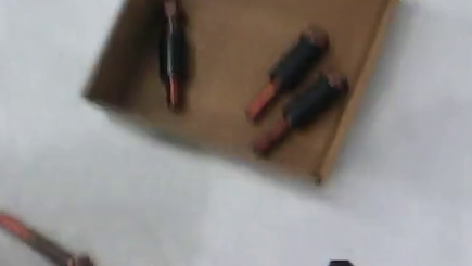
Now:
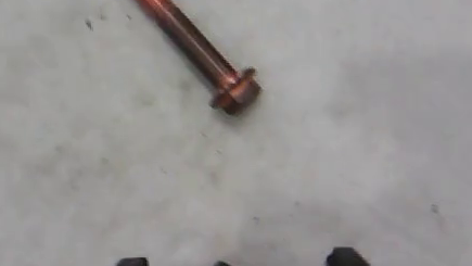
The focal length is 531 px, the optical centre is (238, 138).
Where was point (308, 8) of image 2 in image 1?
[123, 162]
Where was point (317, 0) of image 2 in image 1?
[127, 155]
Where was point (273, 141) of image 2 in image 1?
[123, 247]
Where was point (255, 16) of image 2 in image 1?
[93, 178]
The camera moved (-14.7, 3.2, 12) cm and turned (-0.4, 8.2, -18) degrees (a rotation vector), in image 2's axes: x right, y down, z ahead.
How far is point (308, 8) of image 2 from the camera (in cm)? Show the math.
Match in image 1: (123, 162)
Lens distortion: small
Corrected for the turn = (123, 162) rotated by (0.4, -8.2, 18) degrees = (40, 109)
Disparity in x = 40 − 308 = -268 px
Pixels from centre = 40 − 238 = -198 px
Depth = (focal length × move right − pixels from centre × move ahead) ÷ disparity = (531 × (-14.7) − (-198) × 12) ÷ (-268) = (-7805.7 − (-2376)) ÷ (-268) = -5429.7 ÷ (-268) = 20.3 cm
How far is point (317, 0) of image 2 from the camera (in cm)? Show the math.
Match in image 1: (127, 155)
Lens distortion: small
Corrected for the turn = (127, 155) rotated by (0.4, -8.2, 18) degrees = (47, 103)
Disparity in x = 47 − 317 = -270 px
Pixels from centre = 47 − 238 = -191 px
Depth = (focal length × move right − pixels from centre × move ahead) ÷ disparity = (531 × (-14.7) − (-191) × 12) ÷ (-270) = (-7805.7 − (-2292)) ÷ (-270) = -5513.7 ÷ (-270) = 20.4 cm
